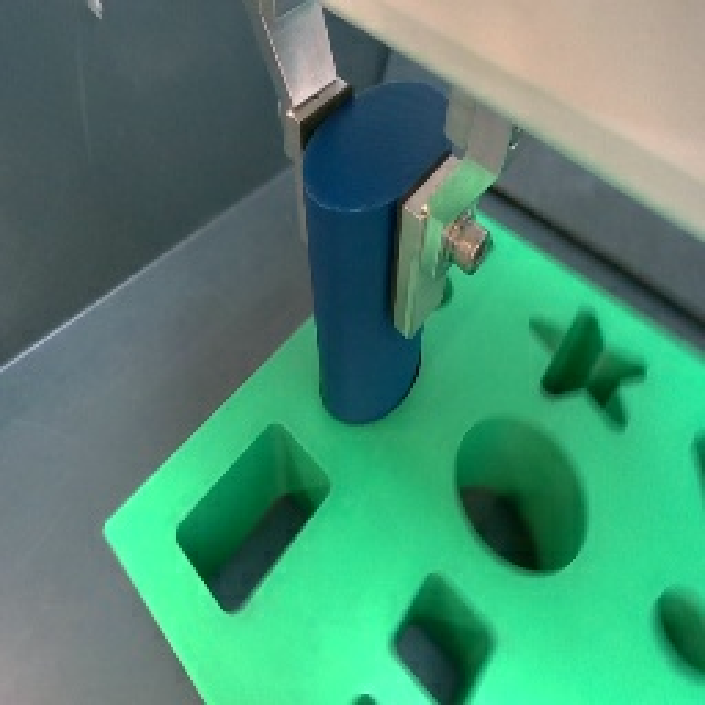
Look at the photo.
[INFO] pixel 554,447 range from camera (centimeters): 18.4
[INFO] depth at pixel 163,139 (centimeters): 28.1
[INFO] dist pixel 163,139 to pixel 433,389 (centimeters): 21.6
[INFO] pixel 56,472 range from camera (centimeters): 21.8
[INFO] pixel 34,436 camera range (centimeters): 22.8
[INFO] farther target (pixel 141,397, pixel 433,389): pixel 141,397
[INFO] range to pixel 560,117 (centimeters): 6.9
